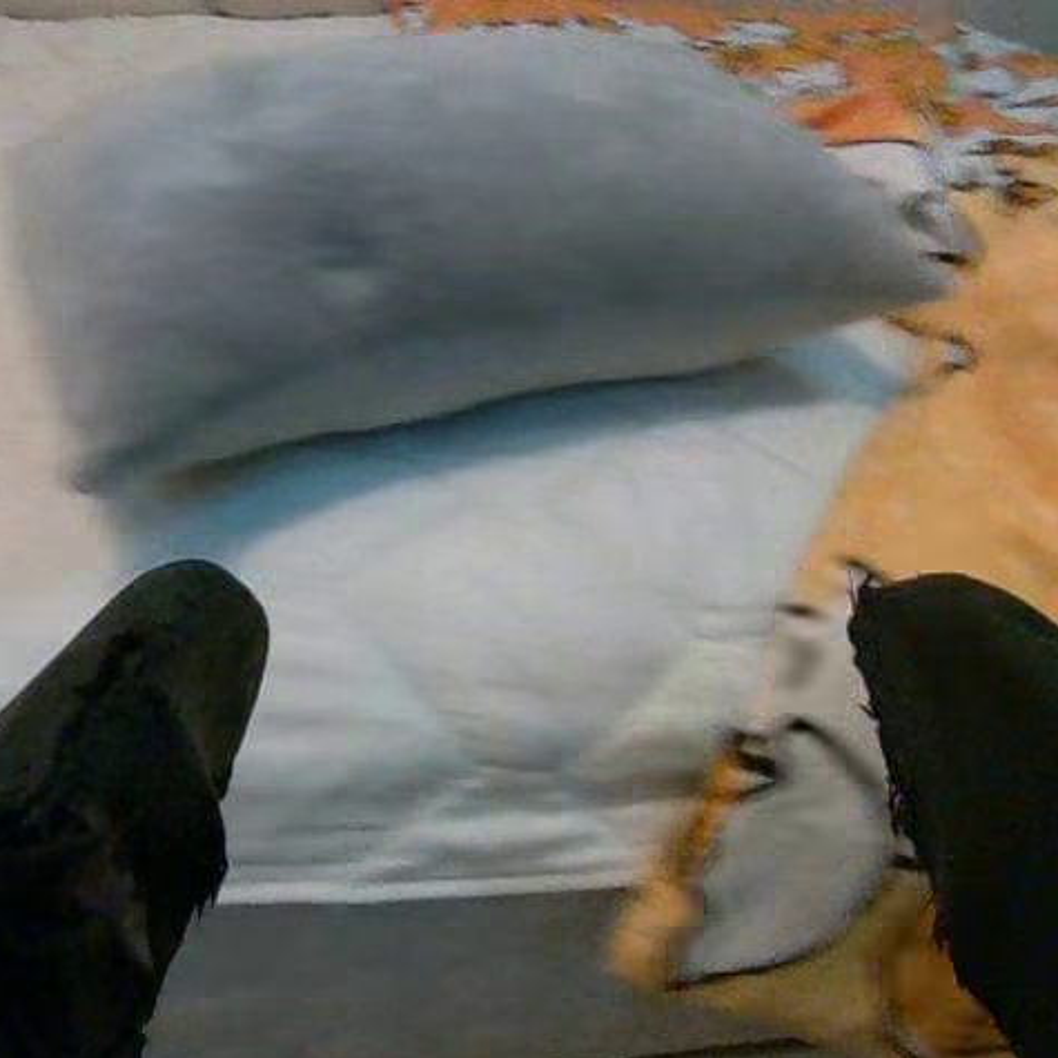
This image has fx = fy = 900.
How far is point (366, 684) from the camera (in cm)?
31.9
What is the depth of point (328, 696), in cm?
31.5
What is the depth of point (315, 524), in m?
0.359
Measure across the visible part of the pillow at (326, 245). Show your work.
True size ≈ 33.3 cm
Endpoints: (34, 305), (818, 145)
Apparent size = √((818 − 34)² + (305 − 145)²) = 800 px
